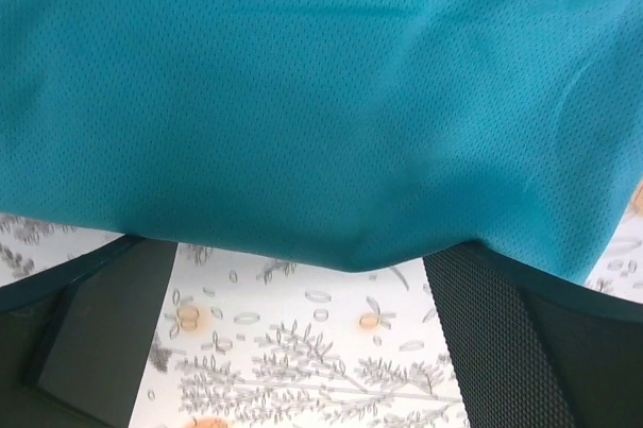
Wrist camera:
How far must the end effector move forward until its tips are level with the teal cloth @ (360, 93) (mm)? 12
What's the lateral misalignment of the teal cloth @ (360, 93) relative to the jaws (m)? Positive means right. +0.02
